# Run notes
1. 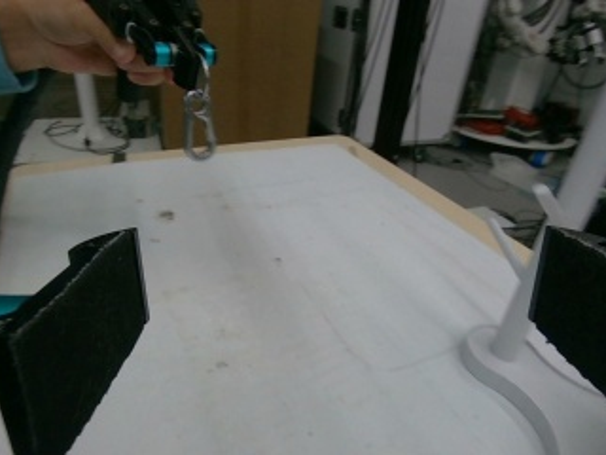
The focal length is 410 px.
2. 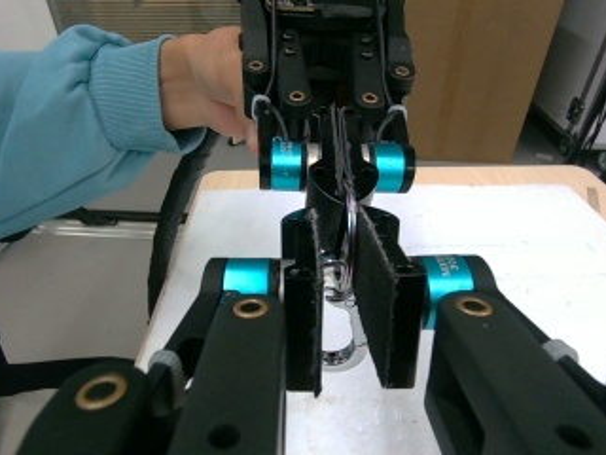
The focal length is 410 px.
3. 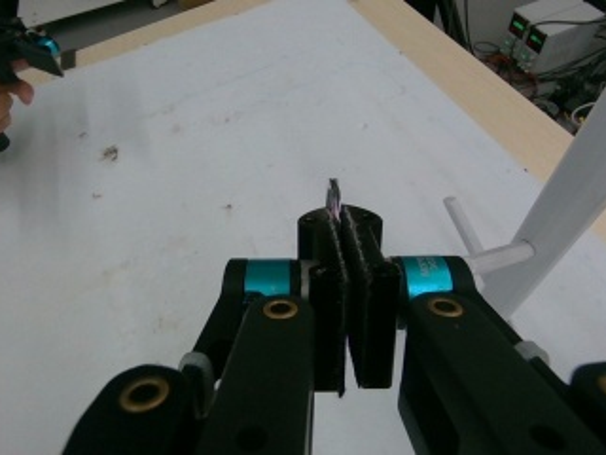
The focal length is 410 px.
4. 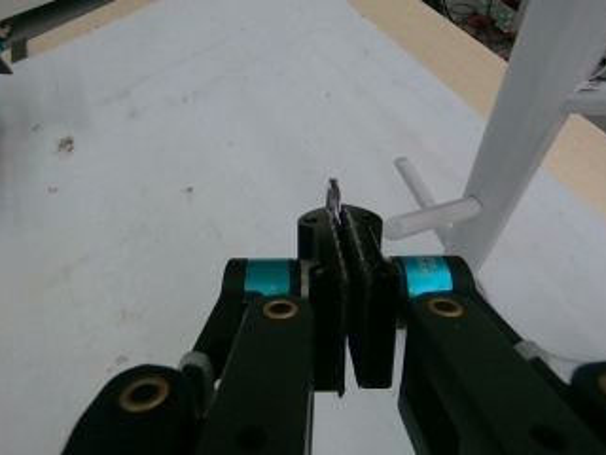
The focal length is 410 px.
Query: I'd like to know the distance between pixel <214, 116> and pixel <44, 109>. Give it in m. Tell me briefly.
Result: Estimated: 0.20m.
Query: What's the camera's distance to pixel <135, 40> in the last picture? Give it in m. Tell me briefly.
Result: Somewhere near 0.48m.
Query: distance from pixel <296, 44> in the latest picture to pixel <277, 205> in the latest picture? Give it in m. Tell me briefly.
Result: Around 0.20m, point to point.
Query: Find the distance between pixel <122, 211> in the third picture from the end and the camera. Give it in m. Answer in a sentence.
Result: That's 1.66m.
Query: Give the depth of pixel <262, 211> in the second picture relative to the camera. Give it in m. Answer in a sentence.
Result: The depth is 0.53m.
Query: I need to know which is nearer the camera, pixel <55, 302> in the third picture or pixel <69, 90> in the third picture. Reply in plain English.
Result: Pixel <55, 302> in the third picture, by the look of it.
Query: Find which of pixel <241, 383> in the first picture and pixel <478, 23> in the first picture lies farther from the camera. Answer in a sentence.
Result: Pixel <478, 23> in the first picture, it's more distant.
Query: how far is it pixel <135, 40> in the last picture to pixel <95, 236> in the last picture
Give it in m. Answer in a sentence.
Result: The distance is about 0.27m.
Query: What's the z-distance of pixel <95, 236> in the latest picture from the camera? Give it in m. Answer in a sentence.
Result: That's 0.34m.
